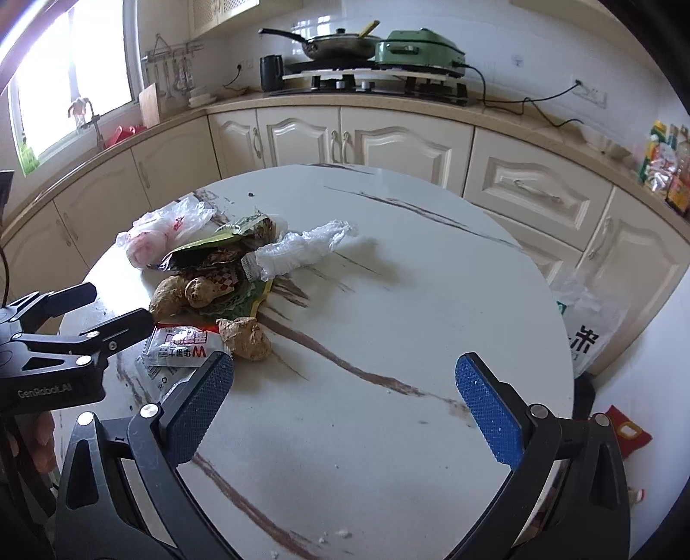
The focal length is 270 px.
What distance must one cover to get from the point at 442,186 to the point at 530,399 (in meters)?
0.634

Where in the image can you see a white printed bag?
(591,327)

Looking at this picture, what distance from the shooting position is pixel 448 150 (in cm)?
57.8

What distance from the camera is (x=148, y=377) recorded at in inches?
5.78

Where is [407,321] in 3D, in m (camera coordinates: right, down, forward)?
(0.047, 0.032, 0.185)

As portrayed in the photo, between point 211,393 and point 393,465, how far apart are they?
100 millimetres

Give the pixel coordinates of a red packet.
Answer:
(623, 430)

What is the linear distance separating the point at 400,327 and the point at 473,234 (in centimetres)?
14.9

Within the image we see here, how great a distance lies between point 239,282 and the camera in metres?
0.208

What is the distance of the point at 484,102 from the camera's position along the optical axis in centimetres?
73.9

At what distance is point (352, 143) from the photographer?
2.366 ft

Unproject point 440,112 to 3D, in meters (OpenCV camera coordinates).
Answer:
(0.236, -0.395, 0.519)

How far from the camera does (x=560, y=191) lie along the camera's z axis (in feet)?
1.498

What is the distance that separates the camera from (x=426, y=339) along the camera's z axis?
0.566ft

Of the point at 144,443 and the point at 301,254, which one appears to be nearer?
the point at 144,443

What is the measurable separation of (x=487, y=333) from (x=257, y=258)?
18.2cm

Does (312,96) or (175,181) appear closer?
(312,96)

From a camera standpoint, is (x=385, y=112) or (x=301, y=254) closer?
(x=301, y=254)

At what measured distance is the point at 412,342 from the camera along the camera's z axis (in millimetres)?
172
